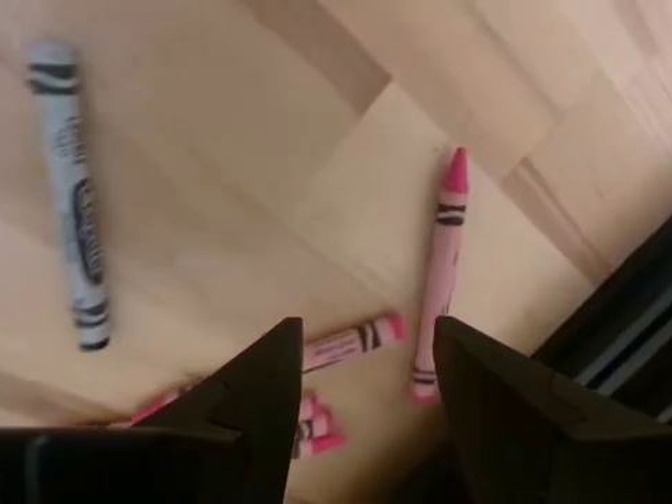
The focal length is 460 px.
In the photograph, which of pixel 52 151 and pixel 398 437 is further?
pixel 398 437

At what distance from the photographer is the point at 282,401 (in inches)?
3.19

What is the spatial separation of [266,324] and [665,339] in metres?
0.140

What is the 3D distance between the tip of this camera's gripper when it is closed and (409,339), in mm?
52

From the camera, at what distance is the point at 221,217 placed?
0.125 meters

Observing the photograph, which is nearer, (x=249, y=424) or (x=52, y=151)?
(x=249, y=424)

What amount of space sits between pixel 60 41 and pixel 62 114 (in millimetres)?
16

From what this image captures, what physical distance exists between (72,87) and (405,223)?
94mm

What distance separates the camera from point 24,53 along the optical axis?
0.330ft

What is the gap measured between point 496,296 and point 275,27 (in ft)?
0.363

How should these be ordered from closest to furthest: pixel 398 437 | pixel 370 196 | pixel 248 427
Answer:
pixel 248 427 < pixel 370 196 < pixel 398 437

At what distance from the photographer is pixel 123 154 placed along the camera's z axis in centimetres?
11.3

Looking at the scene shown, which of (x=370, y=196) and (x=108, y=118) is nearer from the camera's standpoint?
(x=108, y=118)

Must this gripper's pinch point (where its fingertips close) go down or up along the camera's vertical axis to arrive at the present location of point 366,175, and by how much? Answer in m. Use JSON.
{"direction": "up", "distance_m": 0.041}

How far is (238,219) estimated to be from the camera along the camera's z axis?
0.127 metres

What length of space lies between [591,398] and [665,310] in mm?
118

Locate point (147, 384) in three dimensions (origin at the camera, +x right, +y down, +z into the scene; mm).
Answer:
(-59, 41, 140)

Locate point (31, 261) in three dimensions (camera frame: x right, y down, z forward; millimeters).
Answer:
(-80, 2, 118)

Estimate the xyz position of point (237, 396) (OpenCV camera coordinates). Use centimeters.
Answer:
(-1.4, 2.1, 6.6)

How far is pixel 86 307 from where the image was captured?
124mm

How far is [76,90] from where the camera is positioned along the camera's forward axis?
10.5 cm

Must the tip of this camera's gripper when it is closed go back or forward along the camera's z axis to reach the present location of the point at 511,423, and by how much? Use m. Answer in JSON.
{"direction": "back", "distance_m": 0.037}

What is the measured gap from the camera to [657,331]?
158 mm

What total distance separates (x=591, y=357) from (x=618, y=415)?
0.111 meters

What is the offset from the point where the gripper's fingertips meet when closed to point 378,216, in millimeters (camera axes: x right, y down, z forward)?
(4, -30, 27)

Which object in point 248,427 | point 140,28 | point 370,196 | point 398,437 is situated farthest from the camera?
point 398,437

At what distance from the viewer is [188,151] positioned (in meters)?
0.117
